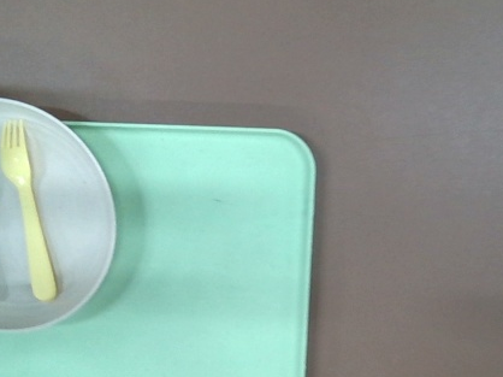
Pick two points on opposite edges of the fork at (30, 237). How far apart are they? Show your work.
Physical size ≈ 15.7 cm
Opposite edges: (8, 122), (43, 302)
Apparent size = √((43 − 8)² + (302 − 122)²) = 183 px
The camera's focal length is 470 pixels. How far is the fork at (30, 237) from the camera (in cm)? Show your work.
Depth = focal length × physical size ÷ apparent size = 470 × 15.7 ÷ 183 = 40.3 cm
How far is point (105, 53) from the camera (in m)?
0.389
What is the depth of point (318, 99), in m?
0.382
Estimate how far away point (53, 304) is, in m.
0.413
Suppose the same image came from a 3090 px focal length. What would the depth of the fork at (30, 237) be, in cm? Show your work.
Depth = focal length × physical size ÷ apparent size = 3090 × 15.7 ÷ 183 = 265.1 cm
